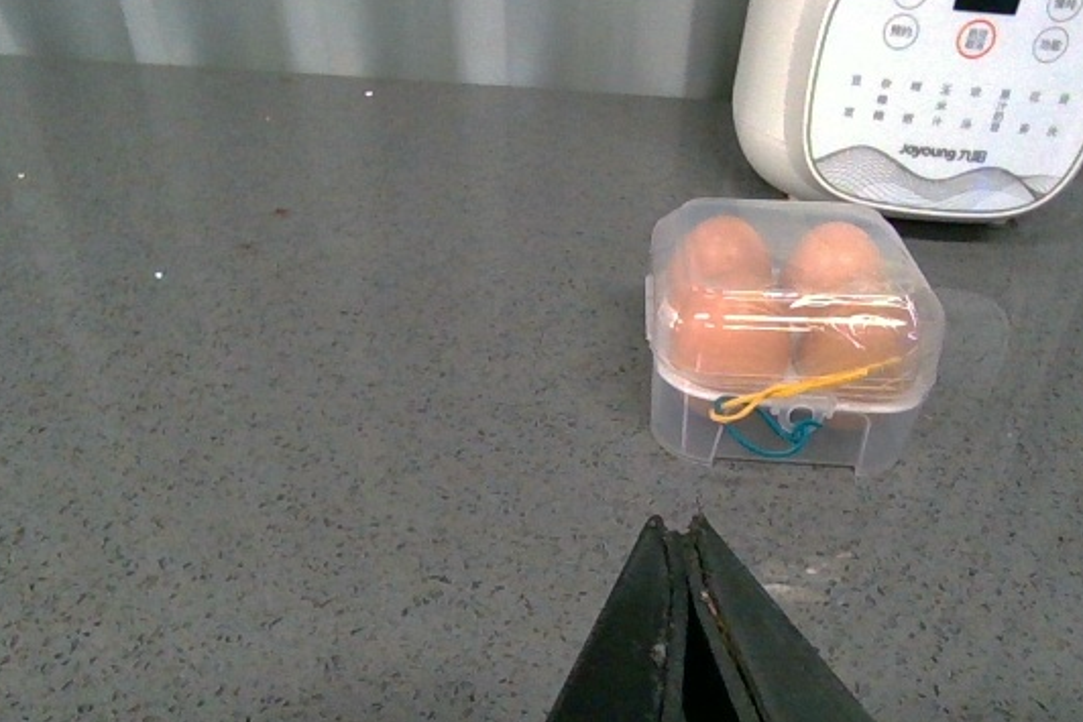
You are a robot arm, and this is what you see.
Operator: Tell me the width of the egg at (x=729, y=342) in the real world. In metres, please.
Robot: about 0.04 metres
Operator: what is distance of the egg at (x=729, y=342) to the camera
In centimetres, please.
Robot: about 27 centimetres
